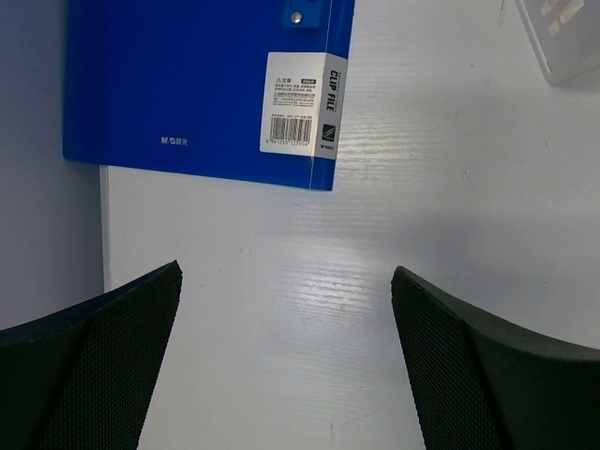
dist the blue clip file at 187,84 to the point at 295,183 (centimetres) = 11.7
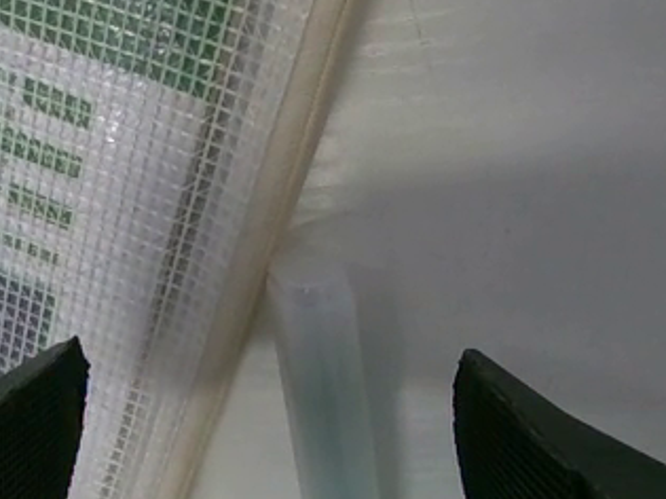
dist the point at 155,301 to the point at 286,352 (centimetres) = 2.8
